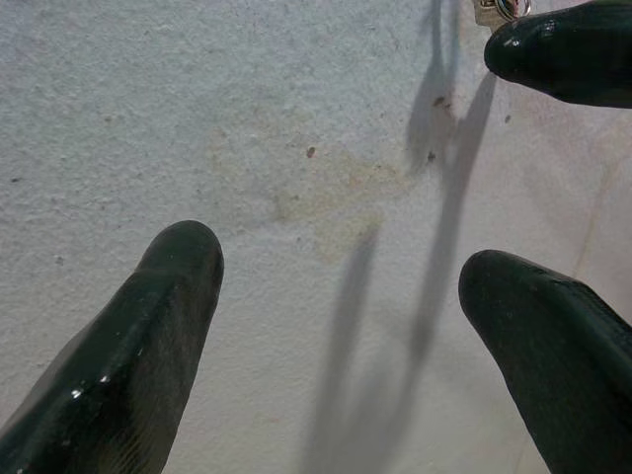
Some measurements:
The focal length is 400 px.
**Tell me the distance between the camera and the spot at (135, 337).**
The spot at (135, 337) sits 6.1cm from the camera.

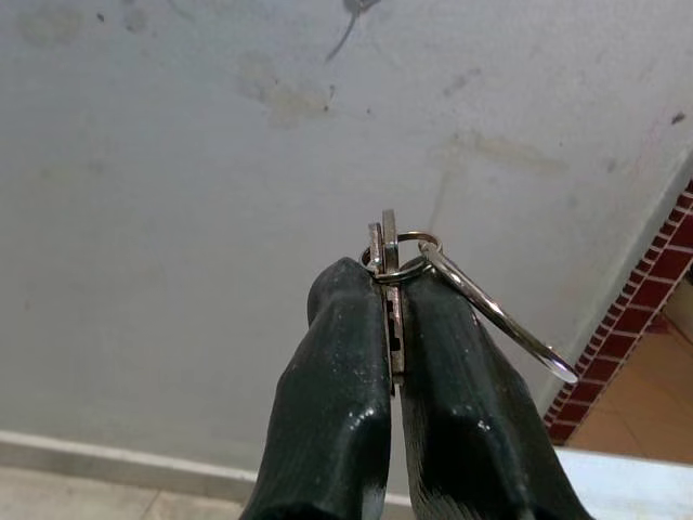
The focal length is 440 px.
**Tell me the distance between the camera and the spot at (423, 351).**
The spot at (423, 351) sits 6.9cm from the camera.

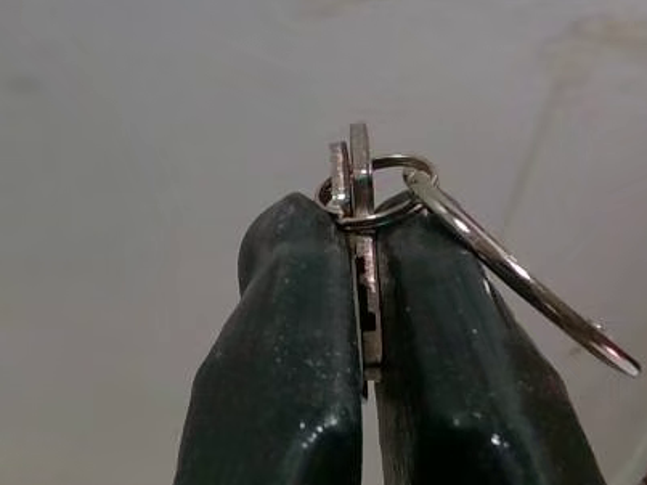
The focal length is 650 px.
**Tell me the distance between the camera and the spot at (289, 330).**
The spot at (289, 330) sits 6.6cm from the camera.

